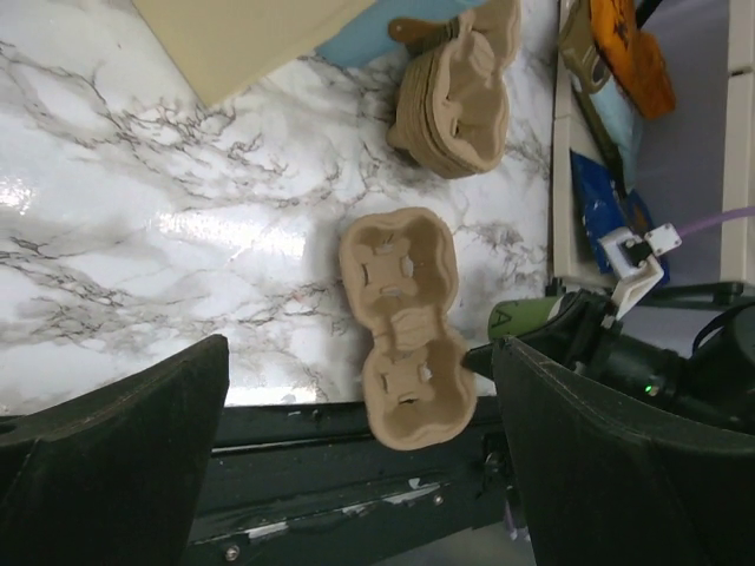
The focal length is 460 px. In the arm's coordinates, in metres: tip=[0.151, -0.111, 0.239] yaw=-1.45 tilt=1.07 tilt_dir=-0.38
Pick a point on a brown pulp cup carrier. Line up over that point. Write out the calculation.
Brown pulp cup carrier: pixel (396, 254)
Where the gripper would land: (155, 318)
Error right in the image ≈ 0.217 m
Error up in the image ≈ 0.054 m
Image right, in the arm's axes = (cos(yaw), sin(yaw)) = (cos(-1.45), sin(-1.45)) = (0.121, -0.993)
Image up, in the arm's axes = (-sin(yaw), cos(yaw)) = (0.993, 0.121)
Move = error right × image right + error up × image up = 0.217 × (0.121, -0.993) + 0.054 × (0.993, 0.121) = (0.080, -0.209) m
Target = tip + move = (0.151, -0.111) + (0.080, -0.209) = (0.231, -0.320) m
Distance to move = √(0.080² + (-0.209)²) = 0.224 m
Lined up before the move (within 0.02 m)? 0.224 ≥ 0.02, so no
